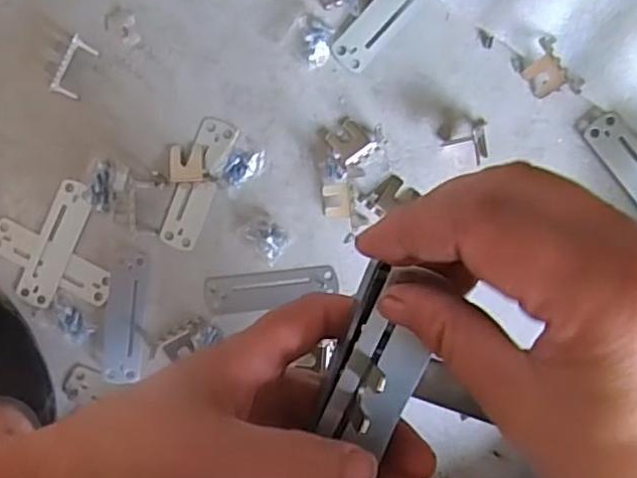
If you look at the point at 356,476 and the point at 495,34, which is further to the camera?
the point at 495,34

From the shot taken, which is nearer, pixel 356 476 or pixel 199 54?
pixel 356 476

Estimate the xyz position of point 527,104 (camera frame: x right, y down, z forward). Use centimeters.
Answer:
(14.8, -9.5, 45.2)

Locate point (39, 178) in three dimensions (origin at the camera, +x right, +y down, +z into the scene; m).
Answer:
(-0.202, -0.044, 0.459)

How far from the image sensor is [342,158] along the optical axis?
446 mm

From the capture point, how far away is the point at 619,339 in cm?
15.5

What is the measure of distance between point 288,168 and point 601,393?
32.3 cm

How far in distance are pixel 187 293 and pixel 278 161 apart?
11.7cm

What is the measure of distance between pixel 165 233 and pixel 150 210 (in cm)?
2.0

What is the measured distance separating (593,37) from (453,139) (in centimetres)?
11.6

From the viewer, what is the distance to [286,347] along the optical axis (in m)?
0.24

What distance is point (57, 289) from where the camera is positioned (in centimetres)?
46.3

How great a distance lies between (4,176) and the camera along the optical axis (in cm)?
46.1

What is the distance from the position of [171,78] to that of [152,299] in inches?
6.26

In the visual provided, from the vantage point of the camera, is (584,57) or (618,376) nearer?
(618,376)

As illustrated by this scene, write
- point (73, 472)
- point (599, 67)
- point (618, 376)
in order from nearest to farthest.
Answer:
point (618, 376), point (73, 472), point (599, 67)

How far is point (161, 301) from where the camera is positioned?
46.3 cm

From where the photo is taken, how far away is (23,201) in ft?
1.52

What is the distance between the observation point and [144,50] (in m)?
0.45

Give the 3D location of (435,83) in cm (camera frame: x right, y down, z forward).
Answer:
(8.2, -11.0, 45.0)

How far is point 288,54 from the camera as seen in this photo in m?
0.45

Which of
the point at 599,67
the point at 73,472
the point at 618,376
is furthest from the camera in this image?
the point at 599,67

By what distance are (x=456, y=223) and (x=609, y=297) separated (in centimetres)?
4.2
